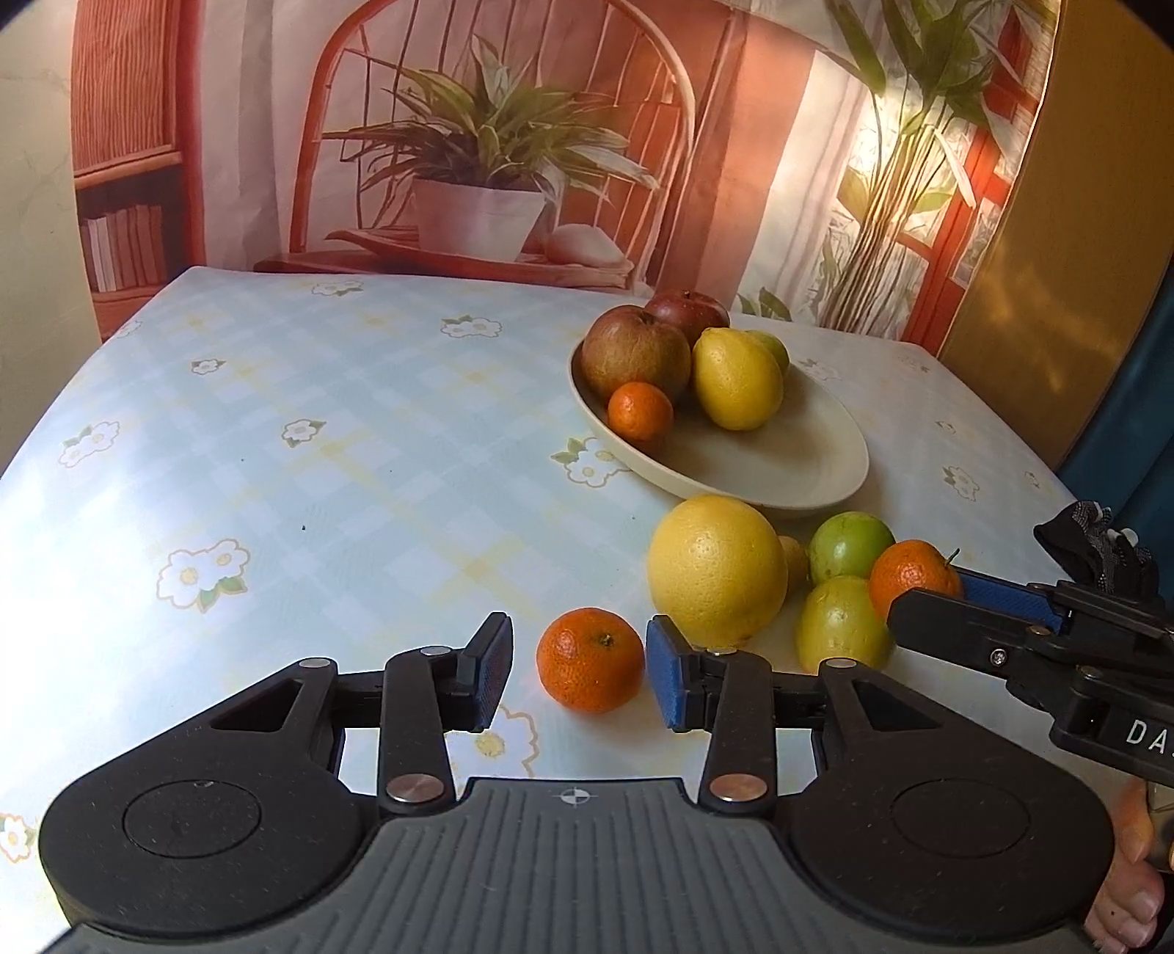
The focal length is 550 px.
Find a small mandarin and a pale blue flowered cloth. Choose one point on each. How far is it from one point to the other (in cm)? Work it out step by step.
Small mandarin: at (639, 412), depth ≈ 27.2 cm
Pale blue flowered cloth: at (294, 456), depth ≈ 25.6 cm
Difference in the image plane ≈ 17.8 cm
Depth difference = 27.2 - 25.6 = 1.6 cm
Straight-line distance = √(difference in the image plane² + depth difference²) = √(17.8² + 1.6²) = 17.9 cm
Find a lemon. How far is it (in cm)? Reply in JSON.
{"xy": [737, 379], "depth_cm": 29.6}
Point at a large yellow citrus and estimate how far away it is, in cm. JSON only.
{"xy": [715, 569], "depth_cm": 19.0}
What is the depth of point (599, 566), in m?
0.242
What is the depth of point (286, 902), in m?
0.038
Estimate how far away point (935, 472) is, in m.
0.364
